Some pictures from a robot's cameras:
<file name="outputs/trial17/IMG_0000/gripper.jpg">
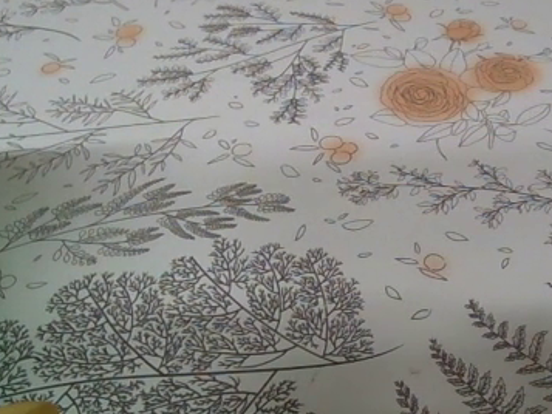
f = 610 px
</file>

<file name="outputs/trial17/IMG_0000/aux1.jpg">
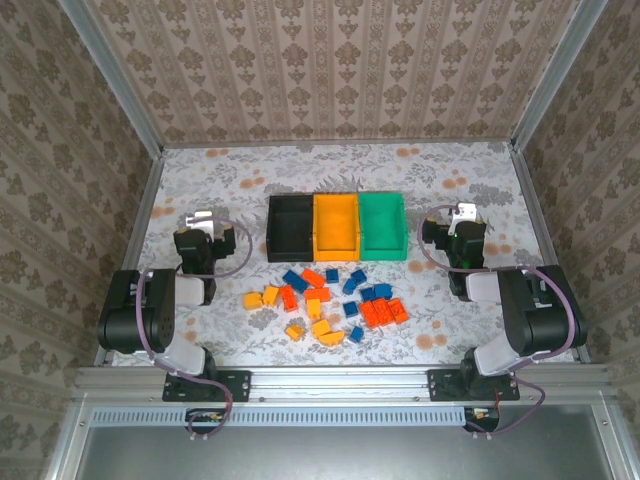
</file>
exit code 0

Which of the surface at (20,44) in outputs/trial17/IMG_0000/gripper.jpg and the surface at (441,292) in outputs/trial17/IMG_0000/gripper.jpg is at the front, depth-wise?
the surface at (441,292) in outputs/trial17/IMG_0000/gripper.jpg

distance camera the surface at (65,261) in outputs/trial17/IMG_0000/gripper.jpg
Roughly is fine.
23 centimetres

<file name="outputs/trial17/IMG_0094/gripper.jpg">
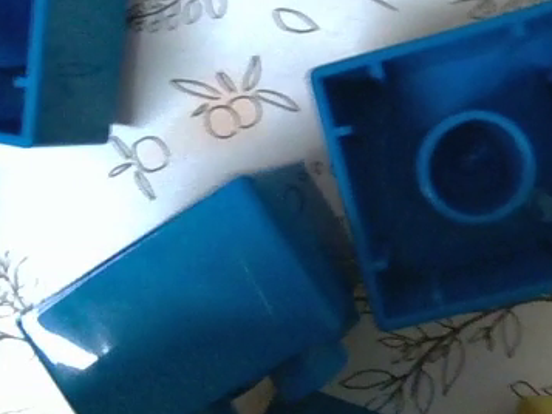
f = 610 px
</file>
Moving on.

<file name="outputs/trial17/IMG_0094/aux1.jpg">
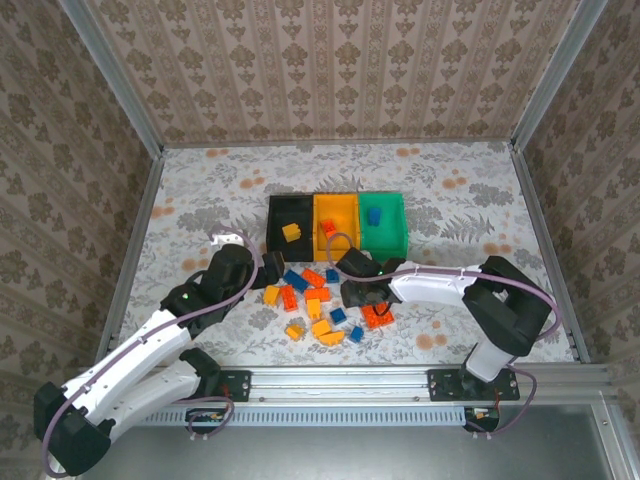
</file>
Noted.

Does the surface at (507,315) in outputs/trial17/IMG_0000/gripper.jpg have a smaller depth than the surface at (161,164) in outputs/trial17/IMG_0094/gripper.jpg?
no

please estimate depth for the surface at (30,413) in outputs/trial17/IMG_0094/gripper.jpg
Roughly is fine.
11 centimetres

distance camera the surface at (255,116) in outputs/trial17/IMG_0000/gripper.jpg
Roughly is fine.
27 centimetres

